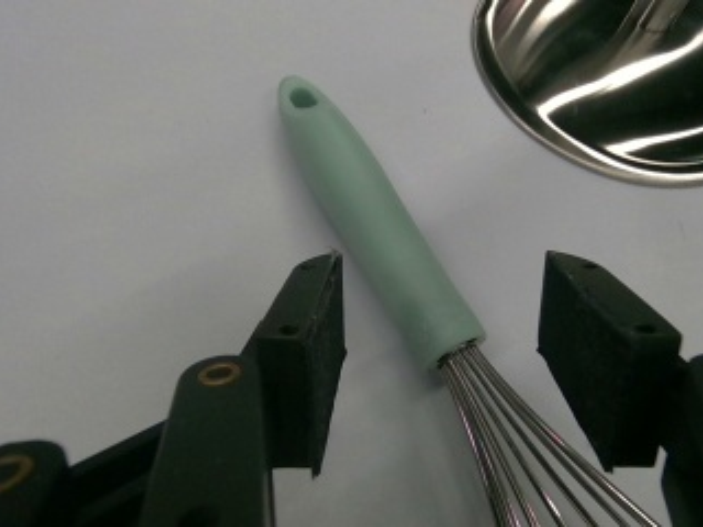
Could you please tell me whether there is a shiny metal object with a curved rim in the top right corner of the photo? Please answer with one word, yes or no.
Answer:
Yes
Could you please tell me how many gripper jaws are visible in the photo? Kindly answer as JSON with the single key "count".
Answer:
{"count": 2}
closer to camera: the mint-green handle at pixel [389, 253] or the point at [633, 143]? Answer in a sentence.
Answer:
The mint-green handle at pixel [389, 253] is nearer the lens.
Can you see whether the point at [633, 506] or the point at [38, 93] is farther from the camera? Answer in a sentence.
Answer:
The point at [38, 93], it's more distant.
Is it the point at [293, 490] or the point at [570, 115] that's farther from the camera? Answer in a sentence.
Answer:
The point at [570, 115] is the more distant one.
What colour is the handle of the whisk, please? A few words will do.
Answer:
Mint green
